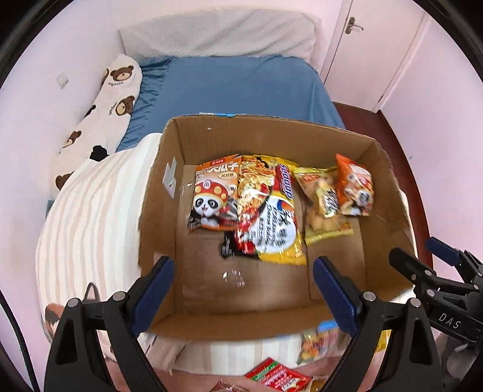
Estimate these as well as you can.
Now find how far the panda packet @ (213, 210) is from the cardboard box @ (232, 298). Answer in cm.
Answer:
Looks like 12.7 cm.
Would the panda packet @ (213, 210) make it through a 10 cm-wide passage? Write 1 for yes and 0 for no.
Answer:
1
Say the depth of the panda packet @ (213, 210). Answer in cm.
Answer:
The depth is 24.7 cm.
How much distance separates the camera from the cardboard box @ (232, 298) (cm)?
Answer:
Around 23.4 cm.
